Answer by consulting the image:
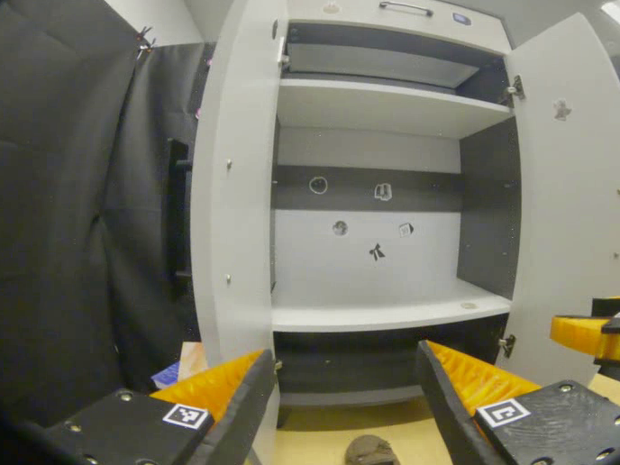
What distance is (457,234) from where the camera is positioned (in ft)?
2.243

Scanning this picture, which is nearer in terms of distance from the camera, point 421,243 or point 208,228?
point 208,228

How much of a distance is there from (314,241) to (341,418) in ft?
1.591

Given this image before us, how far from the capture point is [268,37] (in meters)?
0.267

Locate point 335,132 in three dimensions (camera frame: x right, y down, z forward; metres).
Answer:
(0.059, -0.269, 0.647)

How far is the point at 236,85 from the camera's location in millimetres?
195

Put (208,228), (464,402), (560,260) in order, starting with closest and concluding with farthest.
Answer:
(464,402) → (208,228) → (560,260)

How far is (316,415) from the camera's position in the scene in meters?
0.533

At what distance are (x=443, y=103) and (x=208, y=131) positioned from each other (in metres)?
0.473

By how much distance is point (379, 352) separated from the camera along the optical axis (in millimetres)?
636

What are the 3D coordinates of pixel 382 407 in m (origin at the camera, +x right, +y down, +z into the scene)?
(0.155, 0.475, 0.546)

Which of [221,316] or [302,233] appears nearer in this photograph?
[221,316]

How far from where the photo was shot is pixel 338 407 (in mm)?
446

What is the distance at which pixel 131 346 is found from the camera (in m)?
1.015

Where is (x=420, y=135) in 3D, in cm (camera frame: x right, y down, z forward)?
(27.8, -27.6, 65.1)

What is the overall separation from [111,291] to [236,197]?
1152 mm

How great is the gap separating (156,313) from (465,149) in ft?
4.140

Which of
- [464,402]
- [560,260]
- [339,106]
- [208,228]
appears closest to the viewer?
[464,402]

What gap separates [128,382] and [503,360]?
4.853ft

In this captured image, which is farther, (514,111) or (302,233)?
(302,233)

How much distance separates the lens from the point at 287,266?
682 millimetres

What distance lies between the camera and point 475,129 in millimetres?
562

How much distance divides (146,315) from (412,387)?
102.8cm
